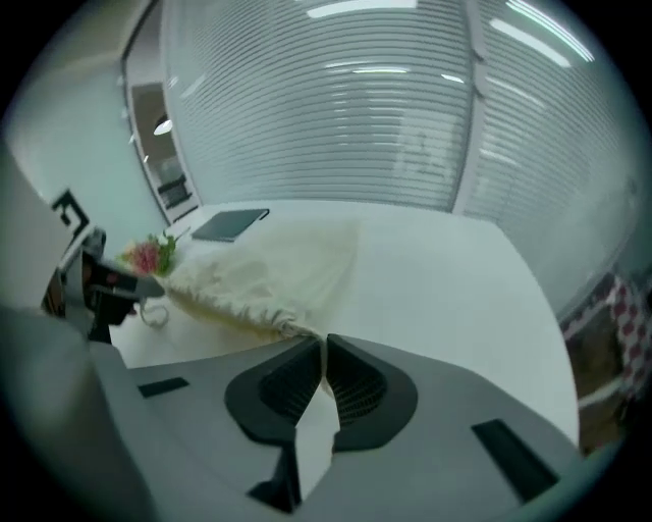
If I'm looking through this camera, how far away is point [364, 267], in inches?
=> approximately 9 in
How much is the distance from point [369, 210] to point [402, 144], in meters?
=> approximately 0.19 m
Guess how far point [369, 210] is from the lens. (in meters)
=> approximately 0.36 m
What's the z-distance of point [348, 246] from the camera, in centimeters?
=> approximately 26 cm
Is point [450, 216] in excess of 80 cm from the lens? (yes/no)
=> no
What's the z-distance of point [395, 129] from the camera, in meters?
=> approximately 0.27 m
